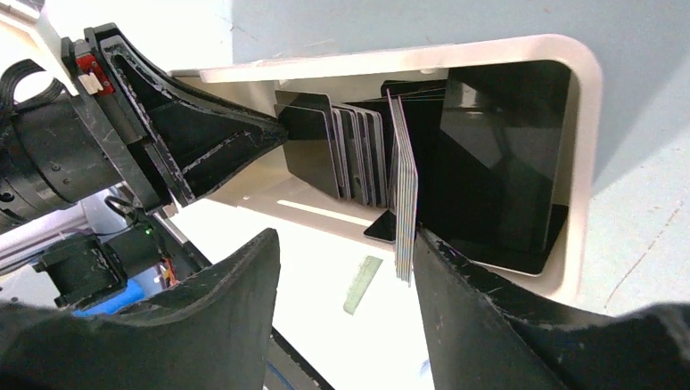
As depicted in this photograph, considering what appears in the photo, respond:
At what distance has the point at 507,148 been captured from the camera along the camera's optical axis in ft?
0.479

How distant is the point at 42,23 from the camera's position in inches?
6.48

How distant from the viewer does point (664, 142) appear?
0.150 m

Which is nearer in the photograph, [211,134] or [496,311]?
[496,311]

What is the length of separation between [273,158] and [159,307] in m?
0.222

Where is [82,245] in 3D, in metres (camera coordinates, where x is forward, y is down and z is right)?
(0.470, 0.062, -0.323)

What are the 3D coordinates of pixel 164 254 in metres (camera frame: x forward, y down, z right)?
(0.542, 0.084, -0.255)

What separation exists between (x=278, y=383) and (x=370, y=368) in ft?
0.663

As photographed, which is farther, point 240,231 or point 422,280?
point 240,231

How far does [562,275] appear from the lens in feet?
0.447

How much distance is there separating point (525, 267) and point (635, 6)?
10.6 cm

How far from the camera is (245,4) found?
26.5cm

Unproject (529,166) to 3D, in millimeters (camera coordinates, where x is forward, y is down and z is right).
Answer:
(143, -11, 70)

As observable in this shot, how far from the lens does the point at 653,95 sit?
0.146 m

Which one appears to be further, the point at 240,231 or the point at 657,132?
the point at 240,231

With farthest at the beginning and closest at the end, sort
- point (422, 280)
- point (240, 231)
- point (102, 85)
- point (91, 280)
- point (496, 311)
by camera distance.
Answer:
point (91, 280) → point (240, 231) → point (102, 85) → point (422, 280) → point (496, 311)

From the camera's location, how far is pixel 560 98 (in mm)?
129

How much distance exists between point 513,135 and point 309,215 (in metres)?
0.122

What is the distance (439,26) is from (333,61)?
0.066 m

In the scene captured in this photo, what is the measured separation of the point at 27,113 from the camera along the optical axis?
0.193 m

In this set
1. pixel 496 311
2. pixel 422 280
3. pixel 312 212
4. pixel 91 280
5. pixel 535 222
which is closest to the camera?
pixel 496 311

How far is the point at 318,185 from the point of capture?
0.260 meters

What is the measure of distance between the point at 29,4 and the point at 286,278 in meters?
0.288
